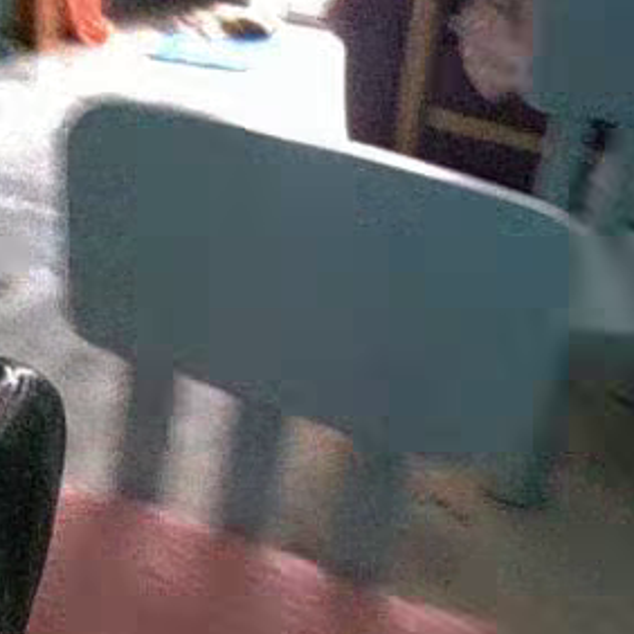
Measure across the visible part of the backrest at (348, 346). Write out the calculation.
Real span ≈ 35.3 cm
Edges: (67, 292), (535, 383)
Span in pixels = √((535 - 67)² + (383 - 292)²) = 477 px
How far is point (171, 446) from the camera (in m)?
0.72
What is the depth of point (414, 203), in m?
0.58
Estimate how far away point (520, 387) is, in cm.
59.0
